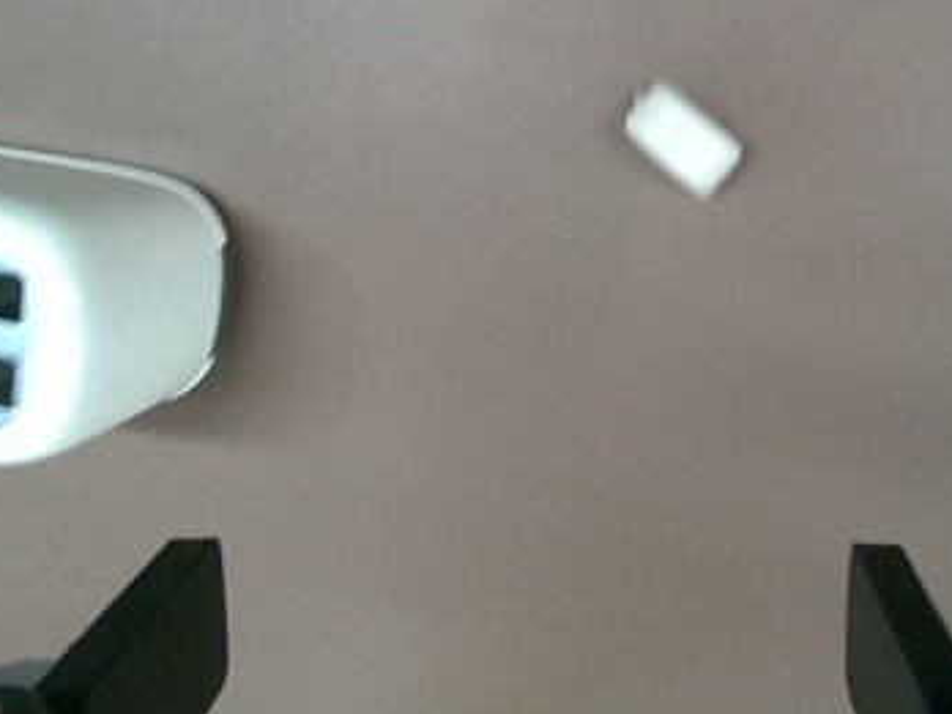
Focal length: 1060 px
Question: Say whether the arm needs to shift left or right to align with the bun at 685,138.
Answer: right

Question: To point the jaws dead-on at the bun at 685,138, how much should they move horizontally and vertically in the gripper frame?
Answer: right 0.055m / up 0.062m

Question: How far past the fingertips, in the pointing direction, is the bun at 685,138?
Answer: 0.427m

